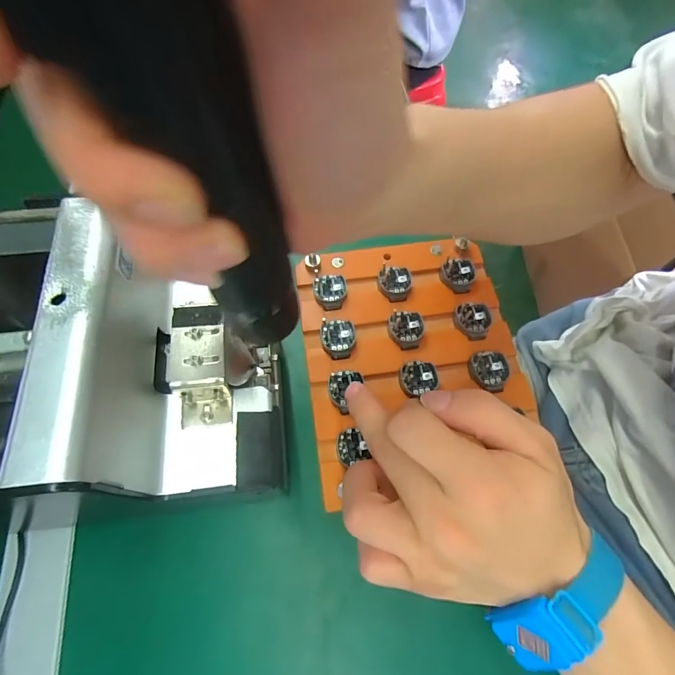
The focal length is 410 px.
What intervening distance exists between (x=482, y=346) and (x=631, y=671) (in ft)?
0.602

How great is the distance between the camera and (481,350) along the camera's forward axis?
292 mm

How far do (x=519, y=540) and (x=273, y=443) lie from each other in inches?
4.73

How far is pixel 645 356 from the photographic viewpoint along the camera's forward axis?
33.9 centimetres

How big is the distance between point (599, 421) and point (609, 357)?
5.6 centimetres

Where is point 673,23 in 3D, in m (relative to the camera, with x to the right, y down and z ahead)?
(1.548, -1.446, 1.865)

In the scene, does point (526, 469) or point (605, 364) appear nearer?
point (526, 469)

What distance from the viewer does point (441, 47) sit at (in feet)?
2.616

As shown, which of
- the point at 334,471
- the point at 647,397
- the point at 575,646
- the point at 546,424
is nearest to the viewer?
the point at 575,646

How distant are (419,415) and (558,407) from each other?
262 mm

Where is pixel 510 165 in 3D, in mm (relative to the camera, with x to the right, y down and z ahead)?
(79, -78, 185)

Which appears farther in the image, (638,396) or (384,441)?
(638,396)

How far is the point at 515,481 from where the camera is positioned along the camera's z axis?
0.180 m

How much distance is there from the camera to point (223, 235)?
0.111 metres

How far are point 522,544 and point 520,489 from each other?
0.083 feet

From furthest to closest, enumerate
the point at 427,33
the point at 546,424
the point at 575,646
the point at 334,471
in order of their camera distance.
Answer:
the point at 427,33 > the point at 546,424 > the point at 334,471 > the point at 575,646

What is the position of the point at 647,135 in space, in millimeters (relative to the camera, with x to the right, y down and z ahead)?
(173, -113, 226)

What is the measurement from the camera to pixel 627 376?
1.080 ft

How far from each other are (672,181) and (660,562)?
27.7 centimetres

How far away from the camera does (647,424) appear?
30.7 cm

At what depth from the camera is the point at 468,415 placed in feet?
0.637

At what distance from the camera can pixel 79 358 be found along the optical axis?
0.484 ft

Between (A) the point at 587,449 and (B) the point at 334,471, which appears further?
(A) the point at 587,449
